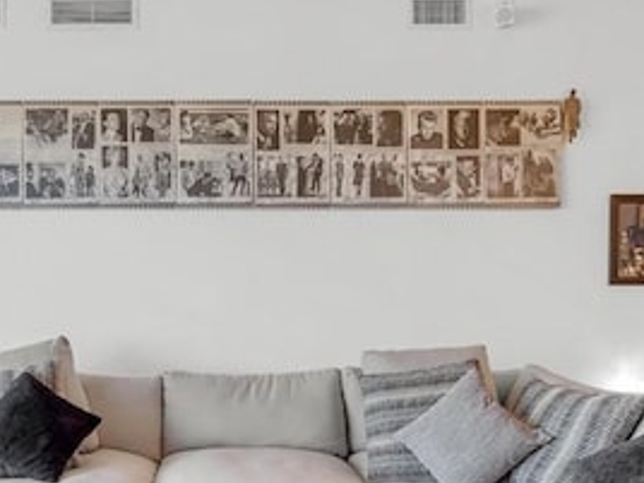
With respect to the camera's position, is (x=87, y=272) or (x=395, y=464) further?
(x=87, y=272)

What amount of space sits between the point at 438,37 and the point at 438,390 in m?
1.91

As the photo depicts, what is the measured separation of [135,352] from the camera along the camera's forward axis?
3555 millimetres

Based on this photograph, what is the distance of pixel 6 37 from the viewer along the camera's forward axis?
3.61 meters

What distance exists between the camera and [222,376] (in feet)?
11.1

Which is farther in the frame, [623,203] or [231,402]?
[623,203]

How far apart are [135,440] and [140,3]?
2.23 m

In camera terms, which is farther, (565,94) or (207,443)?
(565,94)

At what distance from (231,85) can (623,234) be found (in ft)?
7.10

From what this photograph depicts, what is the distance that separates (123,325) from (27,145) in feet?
3.46

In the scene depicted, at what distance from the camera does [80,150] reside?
359 centimetres

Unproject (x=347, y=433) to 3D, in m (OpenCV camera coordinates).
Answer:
(0.10, 0.90, 3.28)

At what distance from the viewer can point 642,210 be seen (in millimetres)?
4026

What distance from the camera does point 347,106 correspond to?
151 inches

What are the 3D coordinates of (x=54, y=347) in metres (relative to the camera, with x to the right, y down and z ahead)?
(-1.21, 0.47, 3.00)

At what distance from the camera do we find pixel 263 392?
130 inches

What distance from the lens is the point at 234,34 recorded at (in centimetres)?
380

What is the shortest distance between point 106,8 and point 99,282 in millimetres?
1409

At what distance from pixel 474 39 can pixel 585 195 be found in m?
0.99

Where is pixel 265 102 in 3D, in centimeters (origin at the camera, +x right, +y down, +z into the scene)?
(-32, -70, 378)

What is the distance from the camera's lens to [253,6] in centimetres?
383
